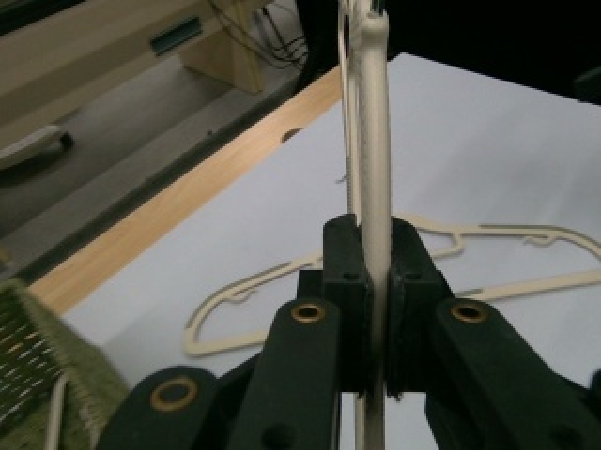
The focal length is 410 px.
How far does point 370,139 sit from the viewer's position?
80mm

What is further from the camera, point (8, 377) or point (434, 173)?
point (434, 173)

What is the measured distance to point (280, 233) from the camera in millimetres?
464

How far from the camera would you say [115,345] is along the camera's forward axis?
15.94 inches

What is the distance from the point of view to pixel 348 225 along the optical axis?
0.105m

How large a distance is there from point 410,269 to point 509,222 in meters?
0.392

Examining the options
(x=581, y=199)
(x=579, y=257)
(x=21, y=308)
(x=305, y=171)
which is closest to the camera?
(x=21, y=308)

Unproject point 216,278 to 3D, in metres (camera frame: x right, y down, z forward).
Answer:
(-0.088, 0.057, 0.437)

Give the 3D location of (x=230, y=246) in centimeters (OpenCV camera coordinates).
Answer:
(-7.8, 2.4, 46.4)

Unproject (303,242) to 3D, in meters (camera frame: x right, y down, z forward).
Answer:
(0.004, 0.019, 0.449)

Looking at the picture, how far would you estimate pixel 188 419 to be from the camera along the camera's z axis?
5.3 centimetres

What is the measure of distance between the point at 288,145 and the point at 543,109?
1.139ft

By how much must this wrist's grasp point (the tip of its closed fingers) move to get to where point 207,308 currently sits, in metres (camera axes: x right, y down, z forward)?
(-0.108, 0.076, 0.299)

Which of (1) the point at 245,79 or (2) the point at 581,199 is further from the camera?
(1) the point at 245,79

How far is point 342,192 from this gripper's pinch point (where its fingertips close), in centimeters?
38.2

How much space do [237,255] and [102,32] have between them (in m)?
1.208

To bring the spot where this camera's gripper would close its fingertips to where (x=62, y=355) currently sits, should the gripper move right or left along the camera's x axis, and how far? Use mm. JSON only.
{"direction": "left", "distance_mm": 169}

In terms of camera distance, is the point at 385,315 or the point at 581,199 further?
the point at 581,199

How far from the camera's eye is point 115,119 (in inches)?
74.55

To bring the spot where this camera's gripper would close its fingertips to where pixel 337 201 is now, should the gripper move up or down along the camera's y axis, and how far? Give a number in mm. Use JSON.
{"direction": "up", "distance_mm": 35}

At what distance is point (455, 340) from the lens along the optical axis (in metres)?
0.063

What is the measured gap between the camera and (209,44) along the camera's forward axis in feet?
6.045

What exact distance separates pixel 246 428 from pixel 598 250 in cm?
44.0

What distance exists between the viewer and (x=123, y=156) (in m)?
1.693

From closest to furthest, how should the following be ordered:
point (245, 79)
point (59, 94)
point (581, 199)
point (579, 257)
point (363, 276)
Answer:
point (363, 276) < point (579, 257) < point (581, 199) < point (59, 94) < point (245, 79)

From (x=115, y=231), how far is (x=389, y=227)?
0.526 m

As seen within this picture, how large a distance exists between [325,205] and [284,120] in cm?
22.1
